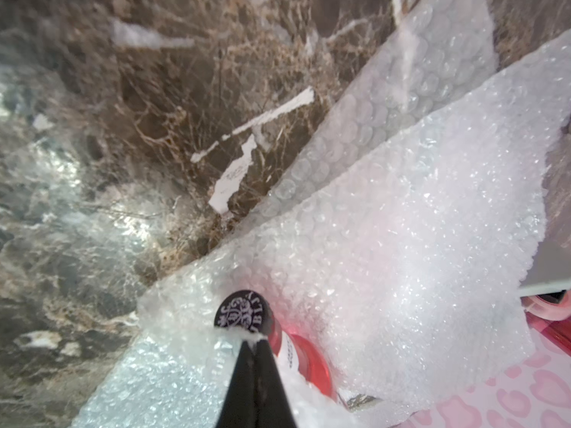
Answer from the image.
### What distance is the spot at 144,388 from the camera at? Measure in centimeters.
15.4

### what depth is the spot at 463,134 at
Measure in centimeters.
16.2

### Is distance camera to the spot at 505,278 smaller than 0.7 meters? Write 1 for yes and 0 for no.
1

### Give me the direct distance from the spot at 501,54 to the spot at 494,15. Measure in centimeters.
2.3

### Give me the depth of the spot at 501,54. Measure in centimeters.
14.6

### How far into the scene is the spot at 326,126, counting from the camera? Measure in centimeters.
11.7

